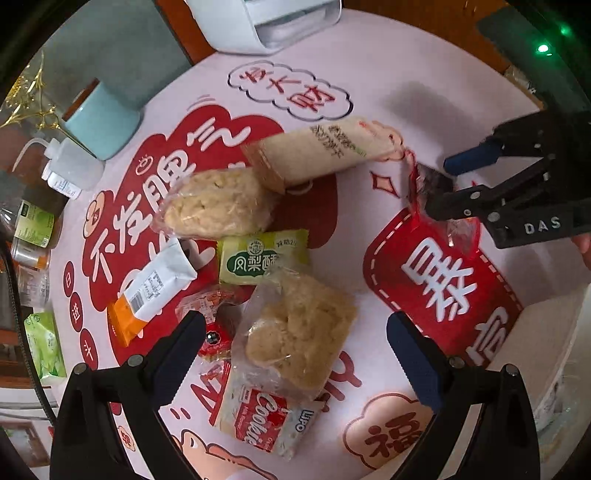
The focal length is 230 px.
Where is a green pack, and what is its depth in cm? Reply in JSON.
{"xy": [261, 257], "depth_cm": 16.1}
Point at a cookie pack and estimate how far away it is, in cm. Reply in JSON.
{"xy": [266, 421], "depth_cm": 13.0}
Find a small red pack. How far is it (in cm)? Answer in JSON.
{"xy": [211, 318], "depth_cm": 14.2}
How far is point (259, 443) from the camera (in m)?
0.127
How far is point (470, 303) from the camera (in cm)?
13.9
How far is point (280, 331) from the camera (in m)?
0.130
